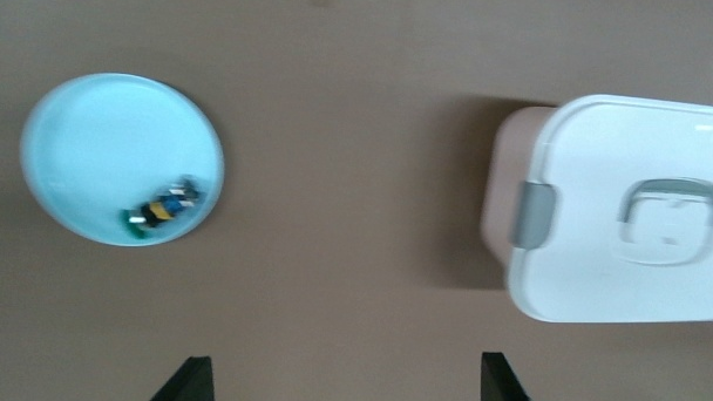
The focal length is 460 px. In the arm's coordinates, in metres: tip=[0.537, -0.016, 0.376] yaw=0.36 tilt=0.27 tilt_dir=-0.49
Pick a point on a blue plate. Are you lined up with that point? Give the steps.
Blue plate: at (110, 138)
Where the gripper would land: (310, 152)
Error right in the image ≈ -0.211 m
Error up in the image ≈ 0.028 m
Image right, in the arm's axes = (cos(yaw), sin(yaw)) = (cos(0.36), sin(0.36)) = (0.936, 0.352)
Image up, in the arm's axes = (-sin(yaw), cos(yaw)) = (-0.352, 0.936)
Move = error right · image right + error up · image up = -0.211 · (0.936, 0.352) + 0.028 · (-0.352, 0.936) = (-0.207, -0.048) m
New position = tip + move = (0.537, -0.016) + (-0.207, -0.048) = (0.330, -0.064) m
Distance to move = √((-0.207)² + (-0.048)²) = 0.212 m
Lined up (within 0.02 m)? 0.212 ≥ 0.02, so no
